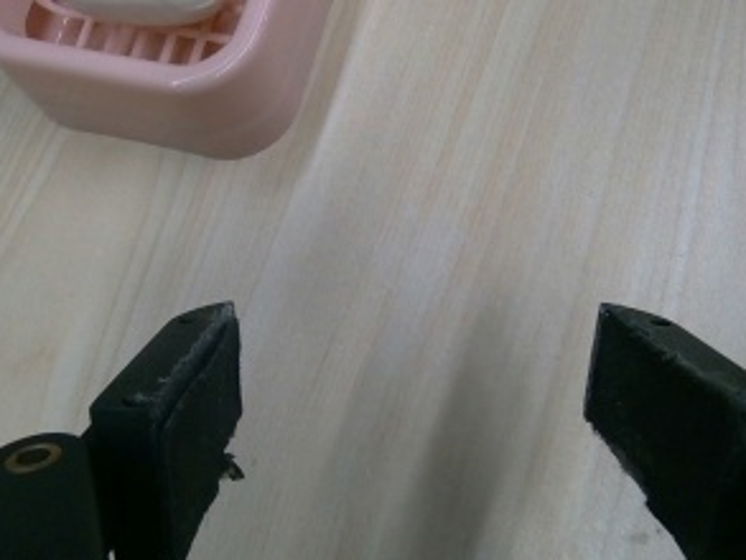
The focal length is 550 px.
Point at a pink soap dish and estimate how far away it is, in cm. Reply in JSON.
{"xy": [192, 87], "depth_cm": 13.2}
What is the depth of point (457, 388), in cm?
14.2
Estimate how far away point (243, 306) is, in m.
0.152
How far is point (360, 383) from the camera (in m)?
0.145
